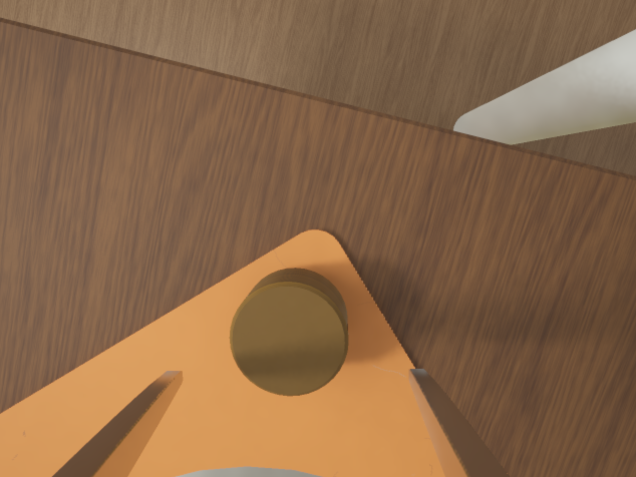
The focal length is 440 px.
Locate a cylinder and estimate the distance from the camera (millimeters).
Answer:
(291, 333), 164 millimeters

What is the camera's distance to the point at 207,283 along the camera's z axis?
0.636 ft

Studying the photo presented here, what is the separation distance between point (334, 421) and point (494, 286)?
0.300 feet

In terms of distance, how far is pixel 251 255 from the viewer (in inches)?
7.53

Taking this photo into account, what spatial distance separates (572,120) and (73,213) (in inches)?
21.68

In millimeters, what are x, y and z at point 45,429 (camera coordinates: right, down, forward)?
(-126, 89, 205)

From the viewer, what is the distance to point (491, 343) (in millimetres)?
191

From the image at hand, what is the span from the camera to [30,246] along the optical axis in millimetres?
195

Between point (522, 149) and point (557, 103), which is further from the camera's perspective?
point (557, 103)

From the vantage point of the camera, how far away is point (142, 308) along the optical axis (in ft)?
0.646

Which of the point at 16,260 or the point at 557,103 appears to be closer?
the point at 16,260

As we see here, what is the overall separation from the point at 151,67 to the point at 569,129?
1.809ft

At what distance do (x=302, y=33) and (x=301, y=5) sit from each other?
0.198ft

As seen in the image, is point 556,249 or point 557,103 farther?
point 557,103

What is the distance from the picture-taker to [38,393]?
0.665 feet

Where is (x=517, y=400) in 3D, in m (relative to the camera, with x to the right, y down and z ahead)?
(0.087, 0.071, 0.194)

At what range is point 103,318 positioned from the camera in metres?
0.198

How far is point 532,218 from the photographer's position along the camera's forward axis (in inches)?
7.21
